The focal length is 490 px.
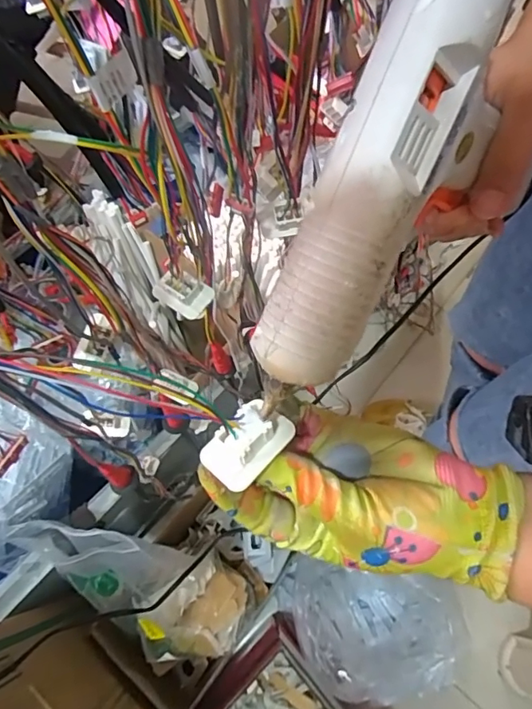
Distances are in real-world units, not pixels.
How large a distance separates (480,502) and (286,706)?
2.515ft

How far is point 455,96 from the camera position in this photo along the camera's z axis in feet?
0.61

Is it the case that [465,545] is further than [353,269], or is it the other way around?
[465,545]

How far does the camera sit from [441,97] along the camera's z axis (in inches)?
7.41

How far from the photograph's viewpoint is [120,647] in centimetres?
71.9

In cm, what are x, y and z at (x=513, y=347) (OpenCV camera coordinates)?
(28.1, -1.2, 56.9)

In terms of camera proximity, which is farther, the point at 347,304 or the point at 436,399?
the point at 436,399

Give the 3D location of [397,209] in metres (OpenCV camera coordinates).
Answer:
(0.050, -0.056, 0.185)

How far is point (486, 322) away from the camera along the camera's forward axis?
59.3cm

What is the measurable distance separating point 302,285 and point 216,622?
62.7 centimetres

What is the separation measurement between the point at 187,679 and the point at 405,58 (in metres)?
0.90

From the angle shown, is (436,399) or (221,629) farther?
(436,399)

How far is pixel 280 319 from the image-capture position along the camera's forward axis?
8.01 inches

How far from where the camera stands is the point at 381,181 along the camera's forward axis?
7.09 inches

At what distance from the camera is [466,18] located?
0.16 metres

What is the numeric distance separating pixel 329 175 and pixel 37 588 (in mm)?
677

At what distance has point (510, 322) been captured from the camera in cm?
54.4

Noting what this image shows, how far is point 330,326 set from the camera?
0.20m

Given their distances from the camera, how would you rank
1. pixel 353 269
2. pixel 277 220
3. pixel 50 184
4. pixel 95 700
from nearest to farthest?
pixel 353 269 → pixel 277 220 → pixel 95 700 → pixel 50 184

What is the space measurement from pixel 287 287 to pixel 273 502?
0.389 feet

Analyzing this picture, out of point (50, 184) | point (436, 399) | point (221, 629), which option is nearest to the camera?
point (221, 629)

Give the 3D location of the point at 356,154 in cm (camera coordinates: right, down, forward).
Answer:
(3.4, -7.6, 18.1)

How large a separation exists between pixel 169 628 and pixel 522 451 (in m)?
0.59
